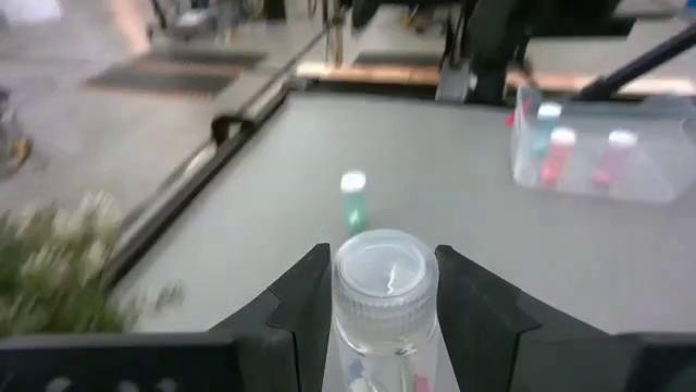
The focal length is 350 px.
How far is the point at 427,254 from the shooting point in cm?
10.8

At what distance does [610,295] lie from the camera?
1.086ft

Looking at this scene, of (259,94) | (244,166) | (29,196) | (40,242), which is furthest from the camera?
(259,94)

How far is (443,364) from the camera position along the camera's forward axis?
0.962ft

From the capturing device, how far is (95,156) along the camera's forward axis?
2.153 meters

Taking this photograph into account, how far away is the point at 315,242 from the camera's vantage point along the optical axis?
40.9cm

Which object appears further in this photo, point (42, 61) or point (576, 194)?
point (42, 61)

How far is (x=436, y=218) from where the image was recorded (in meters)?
0.425

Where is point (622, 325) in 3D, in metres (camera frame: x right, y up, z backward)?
(0.240, -0.111, -0.308)

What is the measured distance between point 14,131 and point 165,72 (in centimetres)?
116.8

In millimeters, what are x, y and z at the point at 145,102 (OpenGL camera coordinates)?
(-1566, 732, -2655)

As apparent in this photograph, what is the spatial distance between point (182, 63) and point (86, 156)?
1.466 metres

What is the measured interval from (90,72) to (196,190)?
3698 millimetres

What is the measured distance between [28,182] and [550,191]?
8.567 ft

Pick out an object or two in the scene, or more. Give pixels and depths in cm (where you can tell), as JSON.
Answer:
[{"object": "clear medicine bottle", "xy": [383, 293]}, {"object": "cap", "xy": [383, 331], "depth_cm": 10.3}]

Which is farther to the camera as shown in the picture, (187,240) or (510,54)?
(510,54)

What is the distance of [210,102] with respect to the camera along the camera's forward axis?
8.480 ft

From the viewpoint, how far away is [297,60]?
122.51 inches
